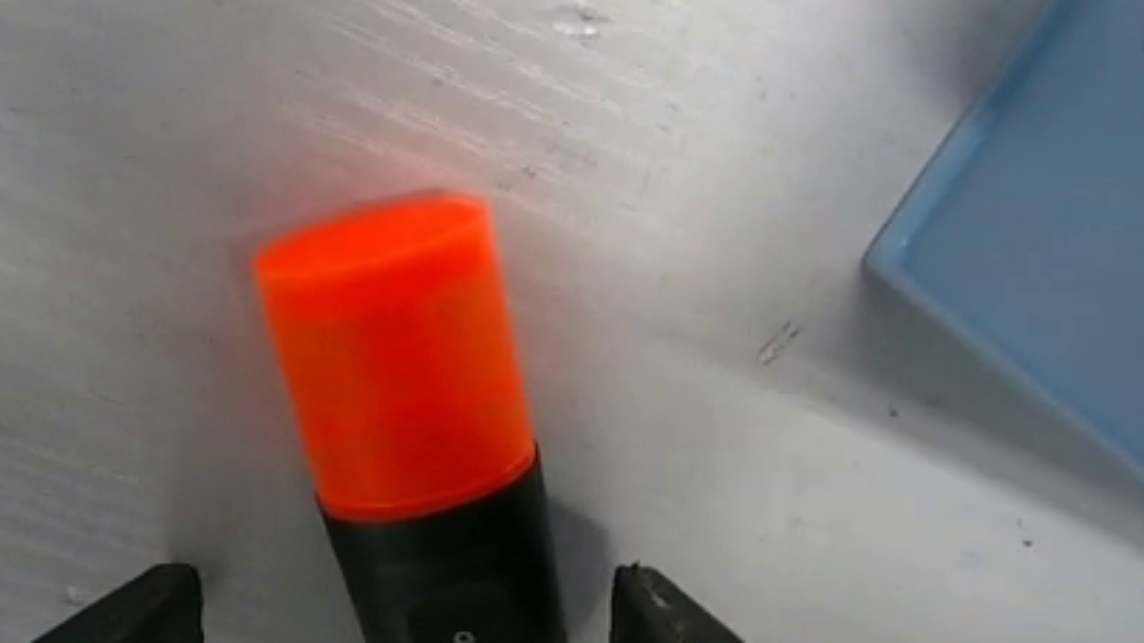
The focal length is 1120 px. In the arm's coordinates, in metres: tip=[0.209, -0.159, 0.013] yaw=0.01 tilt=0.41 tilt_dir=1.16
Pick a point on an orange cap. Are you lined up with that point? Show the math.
Orange cap: at (409, 372)
Going straight down, the gripper lands at: (400, 586)
Gap right in the image ≈ -0.001 m
Gap up in the image ≈ 0.038 m
Image right, in the arm's axes = (cos(yaw), sin(yaw)) = (cos(0.01), sin(0.01)) = (1.000, 0.010)
Image up, in the arm's axes = (-sin(yaw), cos(yaw)) = (-0.010, 1.000)
Move = gap right · image right + gap up · image up = -0.001 · (1.000, 0.010) + 0.038 · (-0.010, 1.000) = (-0.001, 0.038) m
Goal = tip + move = (0.209, -0.159) + (-0.001, 0.038) = (0.208, -0.121) m
Length of the move = √((-0.001)² + 0.038²) = 0.038 m
Lined up (within 0.02 m)? 0.038 ≥ 0.02, so no
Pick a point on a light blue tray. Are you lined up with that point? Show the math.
Light blue tray: at (1142, 253)
Going straight down, the gripper lands at: (400, 586)
Gap right in the image ≈ 0.066 m
Gap up in the image ≈ 0.055 m
Image right, in the arm's axes = (cos(yaw), sin(yaw)) = (cos(0.01), sin(0.01)) = (1.000, 0.010)
Image up, in the arm's axes = (-sin(yaw), cos(yaw)) = (-0.010, 1.000)
Move = gap right · image right + gap up · image up = 0.066 · (1.000, 0.010) + 0.055 · (-0.010, 1.000) = (0.065, 0.056) m
Goal = tip + move = (0.209, -0.159) + (0.065, 0.056) = (0.274, -0.103) m
Length of the move = √(0.065² + 0.056²) = 0.086 m
Lined up (within 0.02 m)? 0.086 ≥ 0.02, so no
